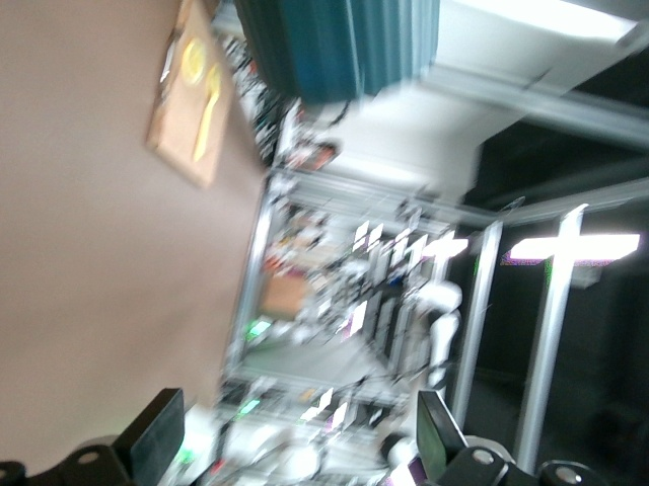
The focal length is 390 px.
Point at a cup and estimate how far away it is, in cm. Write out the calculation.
Pixel: (340, 47)
Edges: (251, 53), (436, 53)
Size in pixels = 436 - 251 = 185 px
Physical size ≈ 6.6 cm
Depth = focal length · physical size / size in pixels = 390 · 6.6 / 185 = 13.9 cm
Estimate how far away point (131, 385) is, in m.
0.698
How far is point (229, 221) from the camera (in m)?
1.274
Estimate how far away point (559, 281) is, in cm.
146.6
